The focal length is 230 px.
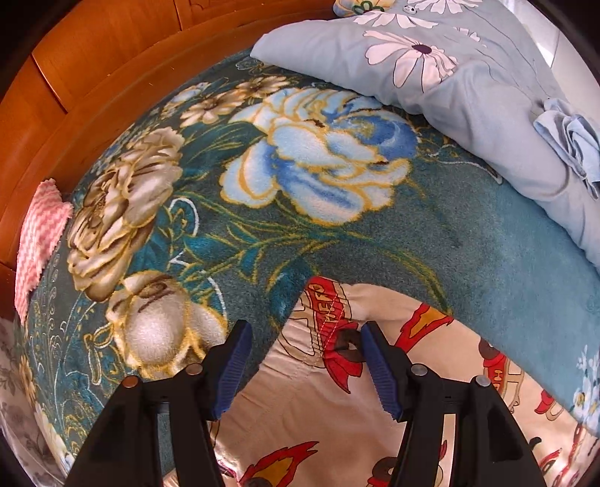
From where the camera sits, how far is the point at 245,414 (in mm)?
112

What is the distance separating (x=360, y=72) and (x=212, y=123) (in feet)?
0.575

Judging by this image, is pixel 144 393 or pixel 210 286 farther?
pixel 210 286

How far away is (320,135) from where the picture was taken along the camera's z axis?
0.192m

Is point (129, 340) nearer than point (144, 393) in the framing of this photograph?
No

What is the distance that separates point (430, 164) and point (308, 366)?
0.188 m

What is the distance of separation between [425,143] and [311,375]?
0.722 feet

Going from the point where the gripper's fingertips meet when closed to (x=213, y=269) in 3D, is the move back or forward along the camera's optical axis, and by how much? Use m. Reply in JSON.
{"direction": "forward", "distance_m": 0.023}

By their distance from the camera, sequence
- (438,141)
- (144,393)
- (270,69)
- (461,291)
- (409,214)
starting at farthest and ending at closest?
(270,69), (438,141), (409,214), (461,291), (144,393)

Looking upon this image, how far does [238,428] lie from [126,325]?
0.121 metres

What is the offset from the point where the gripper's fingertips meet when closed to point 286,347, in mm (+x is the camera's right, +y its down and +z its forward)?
(-10, 14, -4)

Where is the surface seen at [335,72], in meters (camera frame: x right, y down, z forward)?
(0.036, -0.217, 0.192)

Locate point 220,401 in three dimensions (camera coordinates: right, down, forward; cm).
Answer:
(-3.0, 5.0, 6.8)

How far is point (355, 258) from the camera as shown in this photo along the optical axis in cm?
14.5

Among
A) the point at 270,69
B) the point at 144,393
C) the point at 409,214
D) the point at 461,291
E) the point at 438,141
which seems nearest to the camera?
the point at 144,393

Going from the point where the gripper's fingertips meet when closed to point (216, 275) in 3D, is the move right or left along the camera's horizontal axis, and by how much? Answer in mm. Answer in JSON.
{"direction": "left", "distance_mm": 60}

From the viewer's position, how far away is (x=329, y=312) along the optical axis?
0.434 ft

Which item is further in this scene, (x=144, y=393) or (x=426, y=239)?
(x=426, y=239)

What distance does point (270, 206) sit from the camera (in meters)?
0.167

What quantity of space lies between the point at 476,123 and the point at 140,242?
1.063 feet

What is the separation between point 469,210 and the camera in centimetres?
14.7

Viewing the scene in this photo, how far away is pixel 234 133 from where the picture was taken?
0.204 meters

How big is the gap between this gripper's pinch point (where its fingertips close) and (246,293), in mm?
42

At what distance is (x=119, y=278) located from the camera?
0.514 feet

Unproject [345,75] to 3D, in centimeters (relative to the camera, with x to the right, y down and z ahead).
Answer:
(4.6, -20.9, 18.9)

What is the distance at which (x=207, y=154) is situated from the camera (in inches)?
7.75

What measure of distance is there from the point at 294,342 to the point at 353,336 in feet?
0.111
